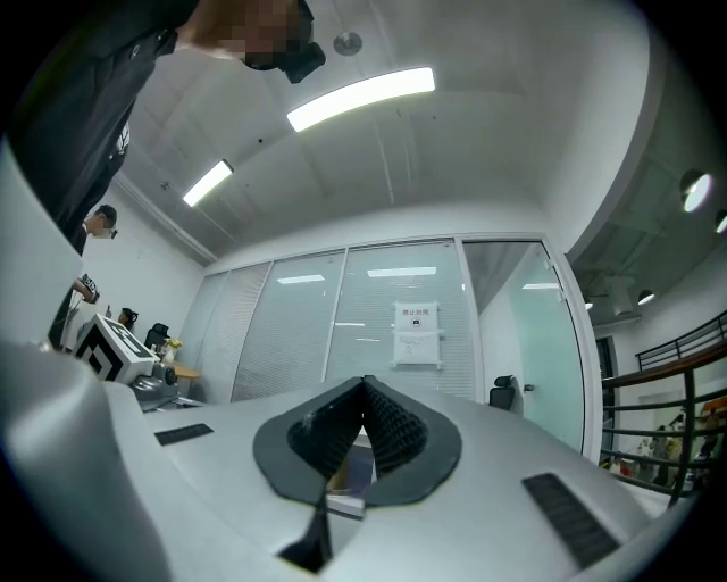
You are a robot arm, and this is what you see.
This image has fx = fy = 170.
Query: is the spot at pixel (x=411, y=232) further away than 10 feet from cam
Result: no
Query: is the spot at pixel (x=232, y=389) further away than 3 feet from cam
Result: yes
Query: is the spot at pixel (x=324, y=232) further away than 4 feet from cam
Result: yes
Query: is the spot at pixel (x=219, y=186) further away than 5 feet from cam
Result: yes
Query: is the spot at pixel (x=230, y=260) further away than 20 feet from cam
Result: no
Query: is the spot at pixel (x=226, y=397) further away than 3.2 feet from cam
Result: yes
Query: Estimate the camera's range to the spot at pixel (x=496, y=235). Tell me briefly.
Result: Maybe 4.4 feet.
